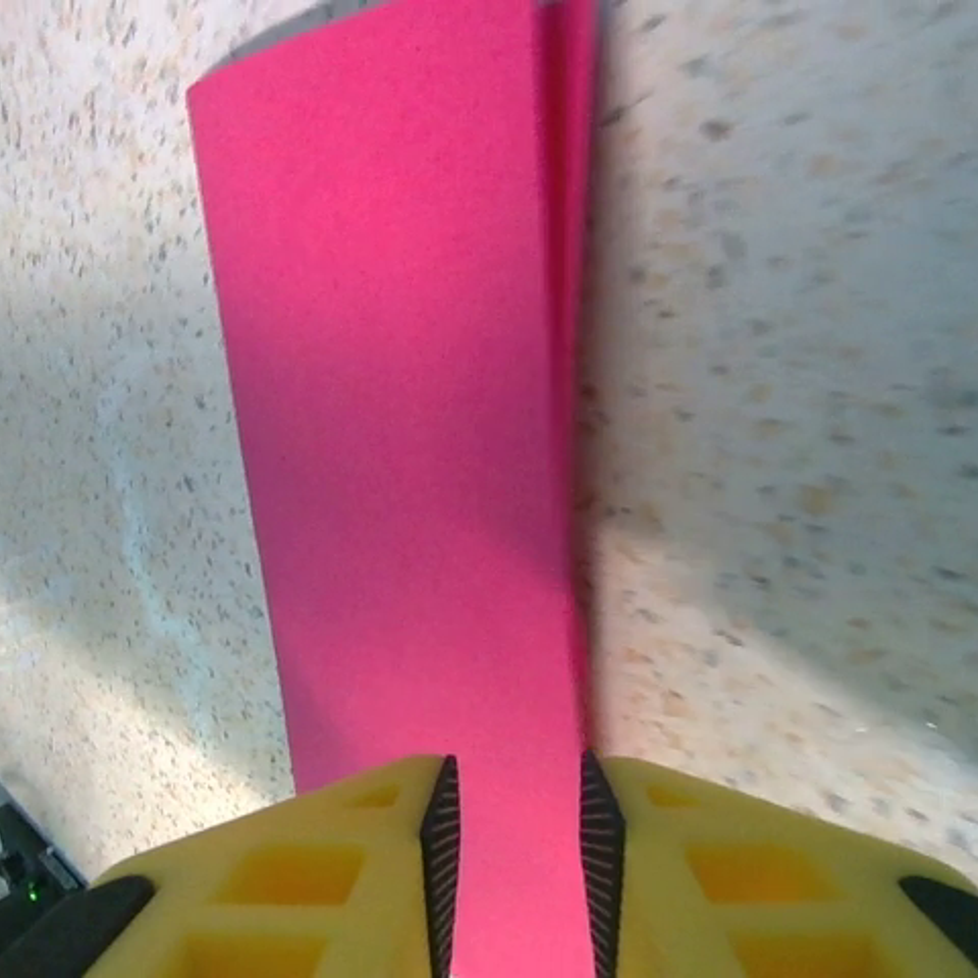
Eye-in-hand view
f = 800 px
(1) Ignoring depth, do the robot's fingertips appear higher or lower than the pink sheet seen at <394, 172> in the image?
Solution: lower
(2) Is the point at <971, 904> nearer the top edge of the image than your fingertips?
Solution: no
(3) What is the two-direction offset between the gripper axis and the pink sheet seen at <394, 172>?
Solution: 0.8 in to the left, 2.5 in up
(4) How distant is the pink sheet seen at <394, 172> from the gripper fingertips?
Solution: 3.6 in
